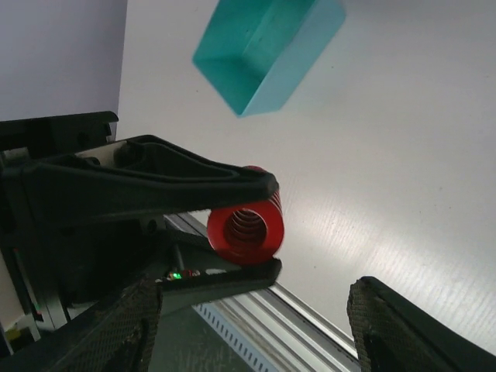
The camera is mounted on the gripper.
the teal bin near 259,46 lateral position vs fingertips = right 0.5 in
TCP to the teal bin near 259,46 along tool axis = 13.4 in
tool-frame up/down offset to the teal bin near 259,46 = up 2.5 in
